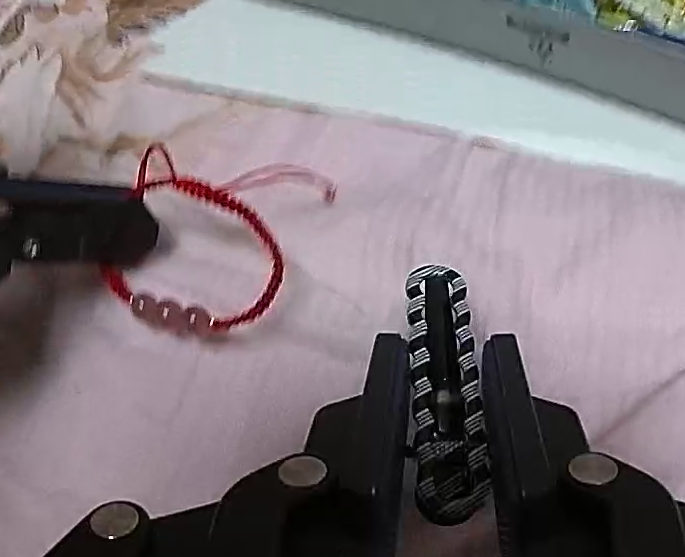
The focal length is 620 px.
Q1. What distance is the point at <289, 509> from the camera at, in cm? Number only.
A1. 7.3

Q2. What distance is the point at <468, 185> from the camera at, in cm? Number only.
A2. 18.0

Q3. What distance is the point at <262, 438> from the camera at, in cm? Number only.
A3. 14.8

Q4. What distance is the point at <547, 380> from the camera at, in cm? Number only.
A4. 14.0

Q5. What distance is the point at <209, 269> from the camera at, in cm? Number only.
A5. 18.1

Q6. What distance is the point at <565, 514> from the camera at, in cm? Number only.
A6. 7.3

